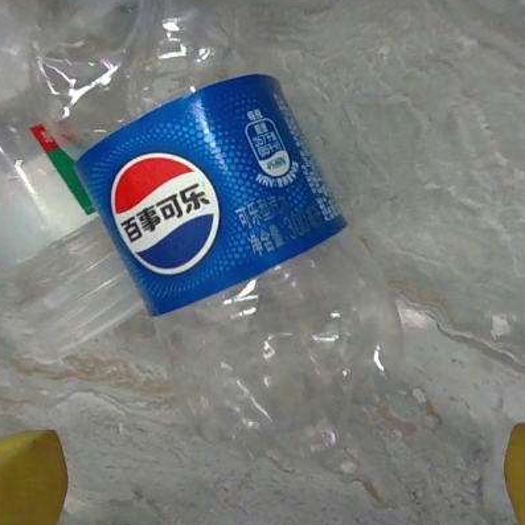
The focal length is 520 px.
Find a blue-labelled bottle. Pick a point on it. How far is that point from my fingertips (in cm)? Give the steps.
Where the fingertips would meet: at (286, 453), depth ≈ 9.3 cm
Blue-labelled bottle: at (269, 298), depth ≈ 17.8 cm
Ahead = object depth - fingertip depth = 17.8 - 9.3 = 8.5 cm
Right of the fingertips ≈ -0.5 cm
Down from the fingertips ≈ -2.2 cm
Straight-line distance = √(ahead² + right² + down²) = √(8.5² + (-0.5)² + (-2.2)²) = 8.8 cm
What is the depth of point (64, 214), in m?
0.147
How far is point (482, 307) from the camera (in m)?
0.165
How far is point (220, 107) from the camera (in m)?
0.110
